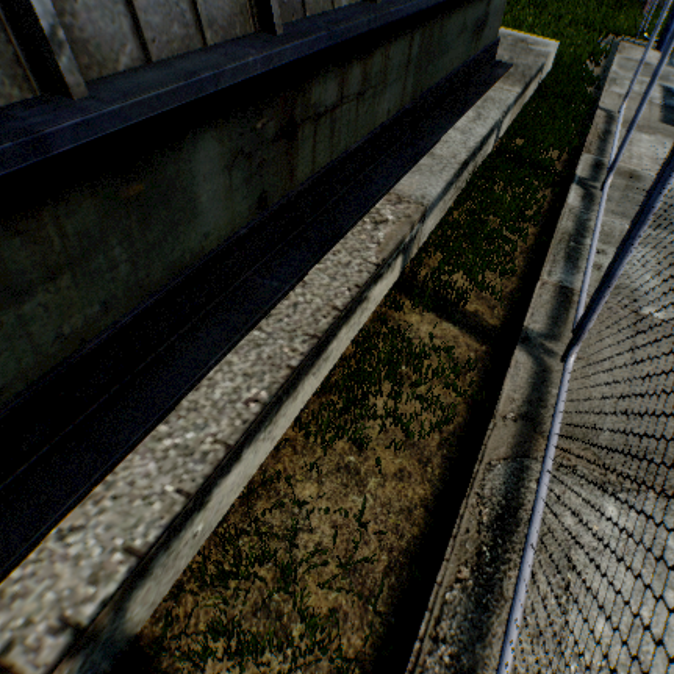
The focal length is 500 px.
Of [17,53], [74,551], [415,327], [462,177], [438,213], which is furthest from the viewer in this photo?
[462,177]

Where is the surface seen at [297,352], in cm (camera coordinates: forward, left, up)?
(328, 24, -11)

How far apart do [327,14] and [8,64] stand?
230 cm

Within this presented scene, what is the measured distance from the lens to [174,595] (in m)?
2.77

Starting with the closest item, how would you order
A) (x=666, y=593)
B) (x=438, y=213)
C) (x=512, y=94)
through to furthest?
1. (x=666, y=593)
2. (x=438, y=213)
3. (x=512, y=94)

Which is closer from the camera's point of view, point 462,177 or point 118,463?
point 118,463

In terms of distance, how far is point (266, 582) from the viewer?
2.80 m

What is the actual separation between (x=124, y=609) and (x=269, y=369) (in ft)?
4.63

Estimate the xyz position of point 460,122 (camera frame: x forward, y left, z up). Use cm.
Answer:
(654, -167, 284)

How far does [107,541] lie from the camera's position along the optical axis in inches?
92.8

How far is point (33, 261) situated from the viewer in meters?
2.26

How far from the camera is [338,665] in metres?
2.51

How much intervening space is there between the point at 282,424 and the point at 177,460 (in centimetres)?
81

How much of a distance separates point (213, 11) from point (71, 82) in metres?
1.06

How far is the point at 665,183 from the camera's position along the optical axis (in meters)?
2.84

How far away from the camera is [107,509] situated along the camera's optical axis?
8.10 feet

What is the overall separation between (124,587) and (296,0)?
11.3 ft

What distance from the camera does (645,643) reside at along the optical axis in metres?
2.54

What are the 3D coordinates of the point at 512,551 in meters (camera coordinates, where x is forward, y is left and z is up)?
(2.88, -1.06, -1.29)

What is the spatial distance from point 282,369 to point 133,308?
90 centimetres

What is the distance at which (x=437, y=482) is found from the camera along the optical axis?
3404 millimetres

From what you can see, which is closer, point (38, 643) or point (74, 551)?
point (38, 643)

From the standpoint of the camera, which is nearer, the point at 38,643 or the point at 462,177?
the point at 38,643
